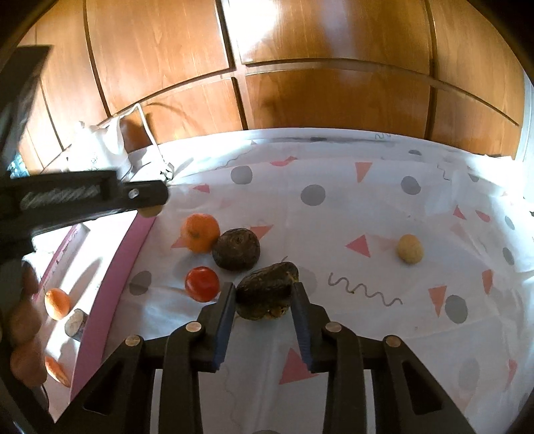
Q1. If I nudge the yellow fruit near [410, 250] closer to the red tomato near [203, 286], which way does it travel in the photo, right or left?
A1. left

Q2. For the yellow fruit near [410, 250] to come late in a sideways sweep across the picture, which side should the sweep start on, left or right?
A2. left

